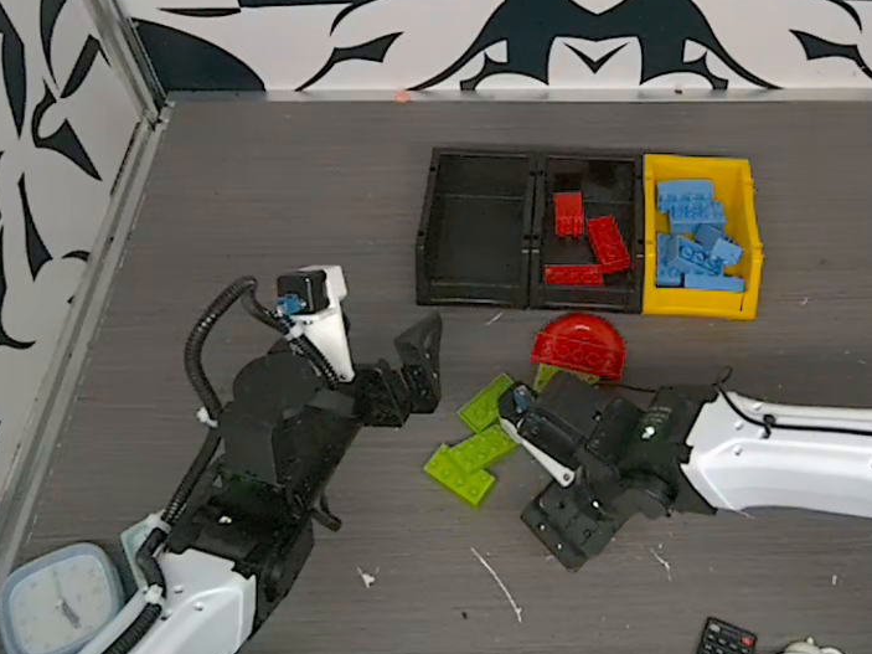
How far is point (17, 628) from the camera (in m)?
0.792
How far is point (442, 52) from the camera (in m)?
1.229
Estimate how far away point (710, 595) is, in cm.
84.7
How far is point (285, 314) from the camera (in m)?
0.703
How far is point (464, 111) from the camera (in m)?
1.262
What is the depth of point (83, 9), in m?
1.133
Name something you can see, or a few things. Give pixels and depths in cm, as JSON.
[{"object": "green L-shaped lego", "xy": [467, 467], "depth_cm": 89.2}, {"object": "blue square clock", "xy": [48, 600], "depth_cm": 80.9}]
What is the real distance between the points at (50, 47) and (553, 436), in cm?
75.8
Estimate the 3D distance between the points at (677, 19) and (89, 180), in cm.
76.0
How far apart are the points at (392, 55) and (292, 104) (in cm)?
15.4
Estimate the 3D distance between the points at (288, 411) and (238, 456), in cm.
4.7
